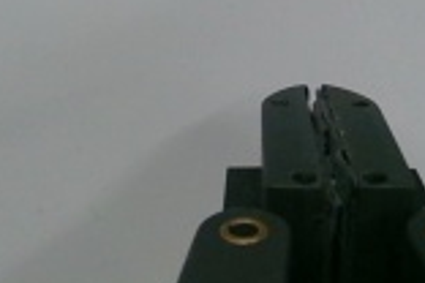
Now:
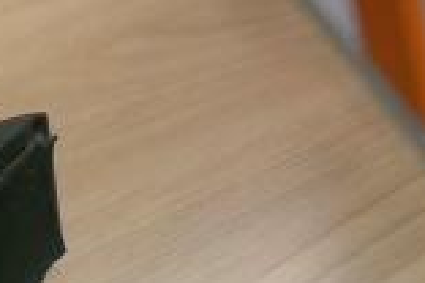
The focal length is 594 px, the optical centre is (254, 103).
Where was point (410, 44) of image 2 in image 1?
out of view
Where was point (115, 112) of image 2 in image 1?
out of view
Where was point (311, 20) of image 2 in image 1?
out of view
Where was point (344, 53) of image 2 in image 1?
out of view
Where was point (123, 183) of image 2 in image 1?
out of view
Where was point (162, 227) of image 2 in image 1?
out of view
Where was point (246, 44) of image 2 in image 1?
out of view
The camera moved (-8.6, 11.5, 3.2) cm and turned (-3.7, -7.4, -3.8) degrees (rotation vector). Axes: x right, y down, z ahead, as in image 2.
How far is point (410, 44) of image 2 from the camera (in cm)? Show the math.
Match in image 1: out of view, so can't triangulate
Depth by eye ≈ 17.7 cm
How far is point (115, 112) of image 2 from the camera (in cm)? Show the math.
Match in image 1: out of view, so can't triangulate
Depth by eye ≈ 20.9 cm
